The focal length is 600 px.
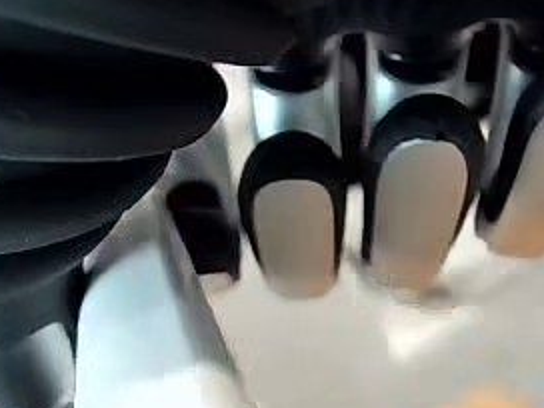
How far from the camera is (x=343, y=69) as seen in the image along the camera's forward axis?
0.10m

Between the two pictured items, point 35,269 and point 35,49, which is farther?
point 35,269

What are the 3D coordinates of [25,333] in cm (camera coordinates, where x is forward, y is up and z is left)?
(8.6, -1.8, 3.5)

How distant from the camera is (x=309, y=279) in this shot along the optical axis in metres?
0.11

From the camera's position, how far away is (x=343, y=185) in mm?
101

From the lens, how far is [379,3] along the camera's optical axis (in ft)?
0.25

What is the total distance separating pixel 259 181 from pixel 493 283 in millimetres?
458

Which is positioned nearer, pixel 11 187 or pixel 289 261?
pixel 11 187

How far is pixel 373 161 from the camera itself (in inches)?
3.86

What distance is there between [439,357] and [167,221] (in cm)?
45.7

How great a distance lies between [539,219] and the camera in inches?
4.08

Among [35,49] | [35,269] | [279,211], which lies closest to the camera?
[35,49]

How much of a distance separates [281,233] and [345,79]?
0.091 ft

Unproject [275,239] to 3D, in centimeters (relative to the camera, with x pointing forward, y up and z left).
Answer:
(10.5, -0.6, -0.1)

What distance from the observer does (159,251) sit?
9.5cm

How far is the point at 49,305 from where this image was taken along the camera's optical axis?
0.09 m

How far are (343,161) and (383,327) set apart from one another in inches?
15.91

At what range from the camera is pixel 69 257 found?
0.08 m

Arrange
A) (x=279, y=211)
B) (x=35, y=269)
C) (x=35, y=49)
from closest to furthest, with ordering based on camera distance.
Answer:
(x=35, y=49) < (x=35, y=269) < (x=279, y=211)

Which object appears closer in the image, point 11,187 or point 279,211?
point 11,187

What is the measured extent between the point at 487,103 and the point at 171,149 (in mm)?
67

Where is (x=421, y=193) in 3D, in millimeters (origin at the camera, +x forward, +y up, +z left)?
(99, 2, -25)
